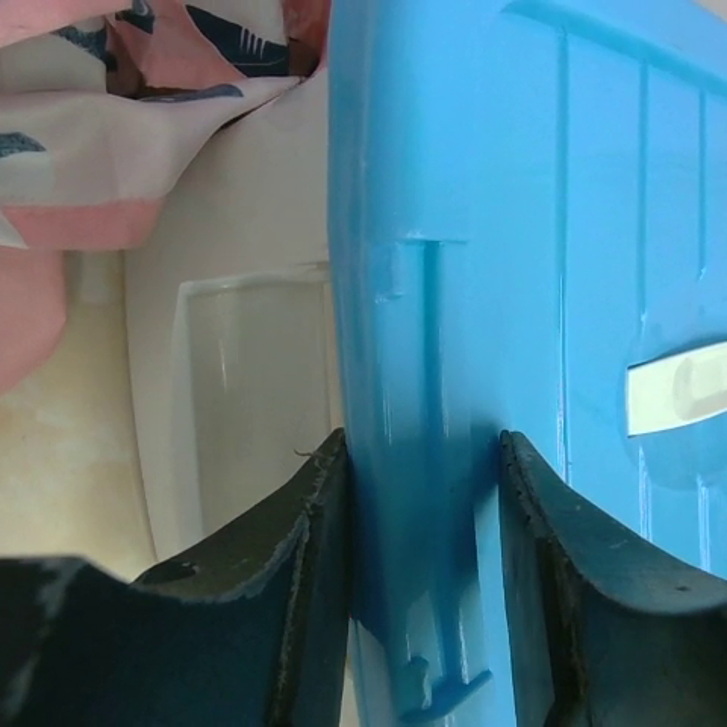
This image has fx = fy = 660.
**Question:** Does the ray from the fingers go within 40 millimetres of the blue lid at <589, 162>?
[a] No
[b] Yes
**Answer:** [a] No

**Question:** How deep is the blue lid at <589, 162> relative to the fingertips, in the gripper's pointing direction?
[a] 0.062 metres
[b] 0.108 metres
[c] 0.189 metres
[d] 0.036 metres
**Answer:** [a] 0.062 metres

